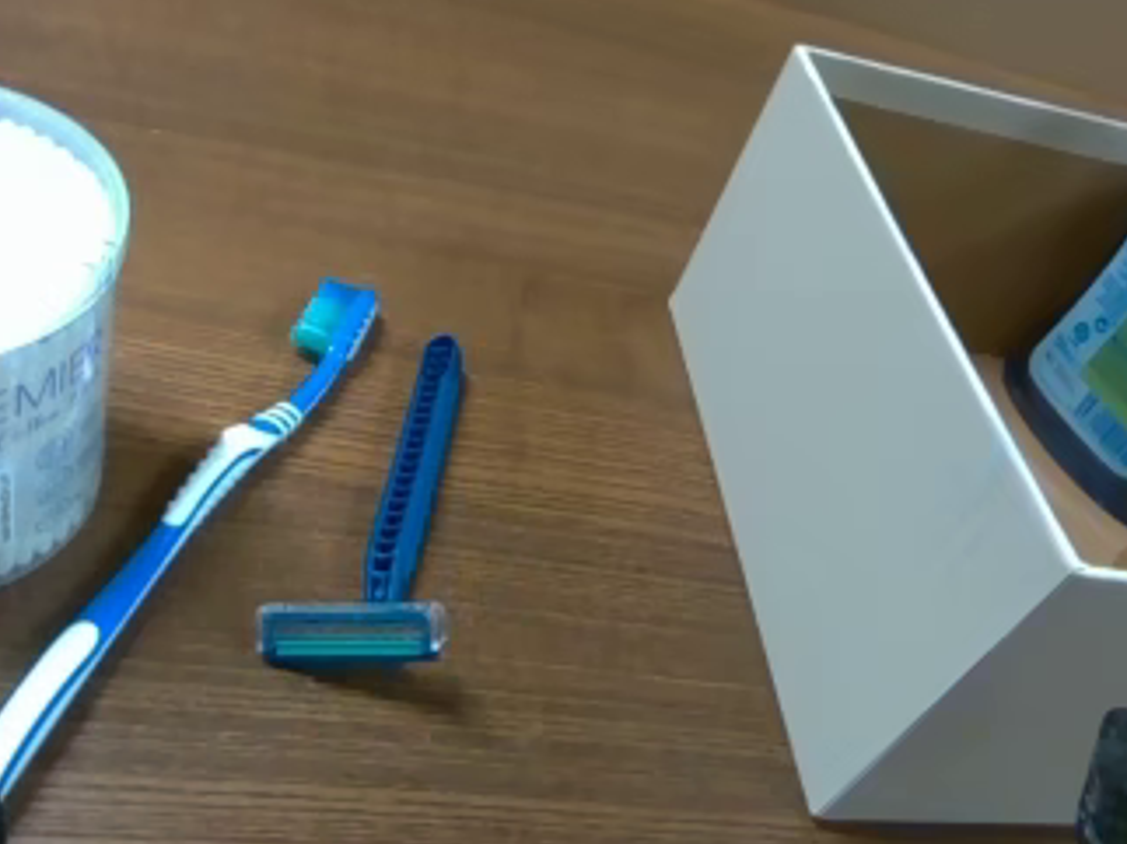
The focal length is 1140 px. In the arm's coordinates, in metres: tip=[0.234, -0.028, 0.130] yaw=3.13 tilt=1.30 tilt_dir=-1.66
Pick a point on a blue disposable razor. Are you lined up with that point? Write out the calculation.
Blue disposable razor: pixel (383, 628)
Going straight down, the gripper lands: below the image
Offset right in the image ≈ 0.002 m
Offset up in the image ≈ 0.099 m
Image right, in the arm's axes = (cos(yaw), sin(yaw)) = (cos(3.13), sin(3.13)) = (-1.000, 0.012)
Image up, in the arm's axes = (-sin(yaw), cos(yaw)) = (-0.012, -1.000)
Move = offset right × image right + offset up × image up = 0.002 × (-1.000, 0.012) + 0.099 × (-0.012, -1.000) = (-0.003, -0.099) m
Goal = tip + move = (0.234, -0.028) + (-0.003, -0.099) = (0.231, -0.127) m
Distance to move = √((-0.003)² + (-0.099)²) = 0.099 m
Lined up (within 0.02 m)? 0.099 ≥ 0.02, so no
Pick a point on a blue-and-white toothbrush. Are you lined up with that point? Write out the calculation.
Blue-and-white toothbrush: pixel (344, 306)
Going straight down, the gripper lands: below the image
Offset right in the image ≈ -0.021 m
Offset up in the image ≈ 0.210 m
Image right, in the arm's axes = (cos(yaw), sin(yaw)) = (cos(3.13), sin(3.13)) = (-1.000, 0.012)
Image up, in the arm's axes = (-sin(yaw), cos(yaw)) = (-0.012, -1.000)
Move = offset right × image right + offset up × image up = -0.021 × (-1.000, 0.012) + 0.210 × (-0.012, -1.000) = (0.018, -0.210) m
Goal = tip + move = (0.234, -0.028) + (0.018, -0.210) = (0.252, -0.238) m
Distance to move = √(0.018² + (-0.210)²) = 0.211 m
Lined up (within 0.02 m)? 0.211 ≥ 0.02, so no
